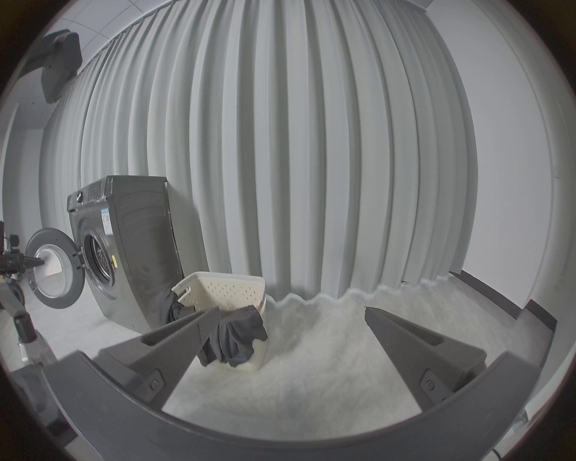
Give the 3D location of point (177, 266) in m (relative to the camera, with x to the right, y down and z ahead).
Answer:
(-0.711, 0.237, 0.862)

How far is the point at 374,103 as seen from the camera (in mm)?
647

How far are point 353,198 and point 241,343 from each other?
832mm

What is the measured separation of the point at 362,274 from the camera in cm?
96.8

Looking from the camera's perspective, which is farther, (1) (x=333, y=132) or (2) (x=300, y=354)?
(1) (x=333, y=132)

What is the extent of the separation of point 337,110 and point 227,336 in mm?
1090

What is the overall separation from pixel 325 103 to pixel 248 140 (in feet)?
1.550

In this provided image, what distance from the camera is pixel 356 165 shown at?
0.773 m

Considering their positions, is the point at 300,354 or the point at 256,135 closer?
the point at 300,354

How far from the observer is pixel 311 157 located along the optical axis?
751 millimetres

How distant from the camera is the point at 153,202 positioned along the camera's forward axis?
2.185 feet

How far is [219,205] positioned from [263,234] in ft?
1.048

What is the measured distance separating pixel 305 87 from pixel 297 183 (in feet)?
1.755

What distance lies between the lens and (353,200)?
32.30 inches

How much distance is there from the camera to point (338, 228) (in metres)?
0.862

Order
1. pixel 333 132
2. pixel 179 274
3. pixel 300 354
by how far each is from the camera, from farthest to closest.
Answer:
pixel 179 274
pixel 333 132
pixel 300 354

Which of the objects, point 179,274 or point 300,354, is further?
point 179,274

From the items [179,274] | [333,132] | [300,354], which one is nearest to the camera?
[300,354]

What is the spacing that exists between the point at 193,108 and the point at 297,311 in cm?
139.4

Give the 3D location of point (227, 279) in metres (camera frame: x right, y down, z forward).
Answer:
(-0.280, 0.226, 0.672)

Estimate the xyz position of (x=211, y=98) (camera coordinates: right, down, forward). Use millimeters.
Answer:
(-445, -765, 683)

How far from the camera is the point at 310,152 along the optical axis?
743 mm

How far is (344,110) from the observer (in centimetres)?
66.6
